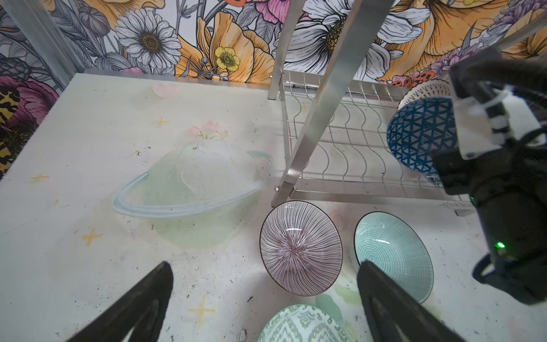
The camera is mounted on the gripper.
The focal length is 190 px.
Prompt: How far left/right must the TCP travel to sit in line with the grey-green lattice bowl at (388, 244)? Use centimetres.
Response: right: 20.2

Prompt: If we only count the gripper's forward direction, how far is the grey-green lattice bowl at (388, 244) from the fingertips? Use centimetres.
Response: 16.2

